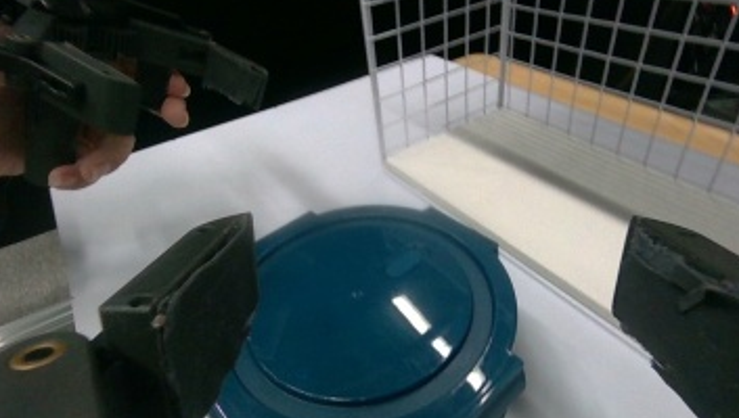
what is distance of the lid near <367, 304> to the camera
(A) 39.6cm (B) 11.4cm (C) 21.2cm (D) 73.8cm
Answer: C
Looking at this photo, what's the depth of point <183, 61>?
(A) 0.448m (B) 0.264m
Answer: B
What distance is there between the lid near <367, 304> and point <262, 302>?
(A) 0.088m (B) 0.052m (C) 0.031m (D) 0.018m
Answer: B
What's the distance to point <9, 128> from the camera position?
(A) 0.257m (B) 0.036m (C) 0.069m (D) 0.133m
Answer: A
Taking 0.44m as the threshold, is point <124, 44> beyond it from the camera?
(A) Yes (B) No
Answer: B
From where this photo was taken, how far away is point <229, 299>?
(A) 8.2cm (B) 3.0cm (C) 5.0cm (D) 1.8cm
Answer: A
